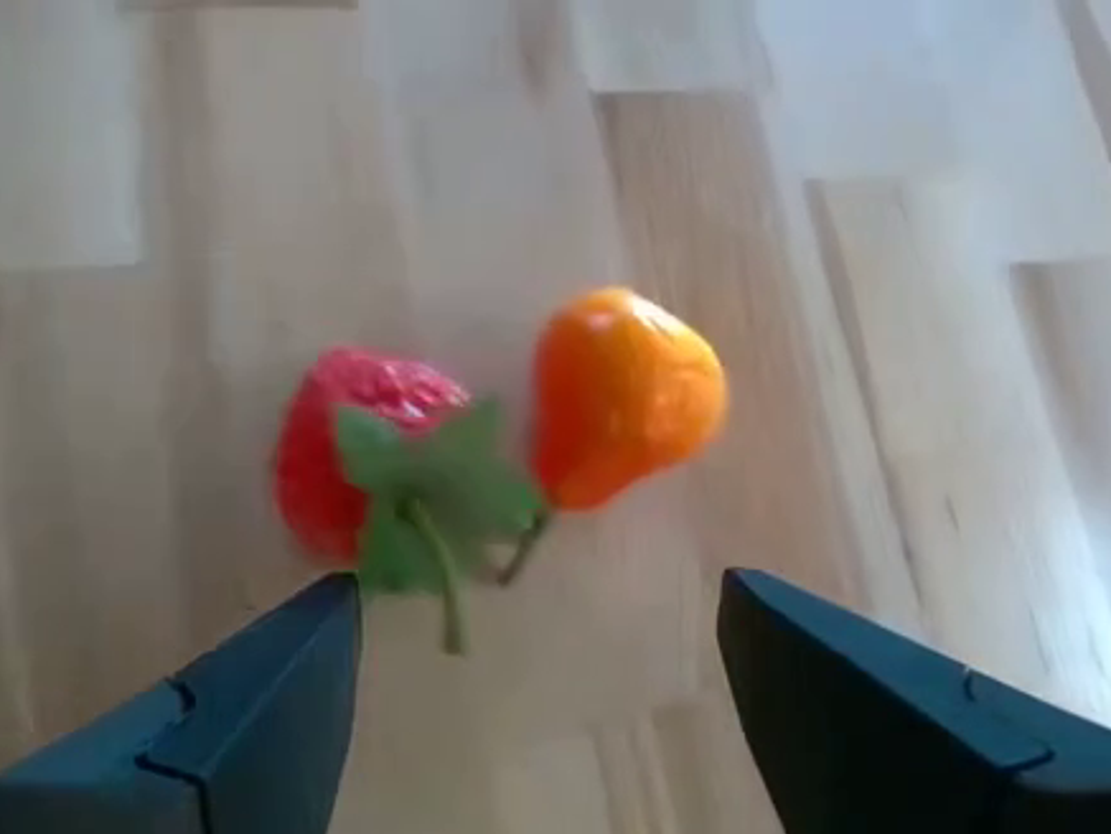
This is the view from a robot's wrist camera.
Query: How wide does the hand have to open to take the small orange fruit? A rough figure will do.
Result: 3 cm
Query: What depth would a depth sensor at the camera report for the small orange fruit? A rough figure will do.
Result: 12 cm
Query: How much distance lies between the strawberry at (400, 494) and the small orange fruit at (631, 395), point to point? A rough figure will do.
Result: 4 cm
